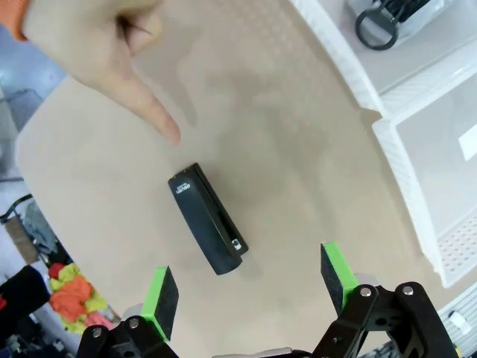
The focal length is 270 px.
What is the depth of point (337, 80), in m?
0.268
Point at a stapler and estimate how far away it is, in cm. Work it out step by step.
Location: (208, 219)
Edge pixels: (179, 172), (236, 267)
Span in pixels = √((236 - 179)² + (267 - 172)²) = 111 px
Real span ≈ 10.9 cm
Distance from the camera = focal length · real span / span in pixels = 270 · 10.9 / 111 = 26.5 cm
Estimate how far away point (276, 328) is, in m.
0.332
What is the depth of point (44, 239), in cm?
123.6
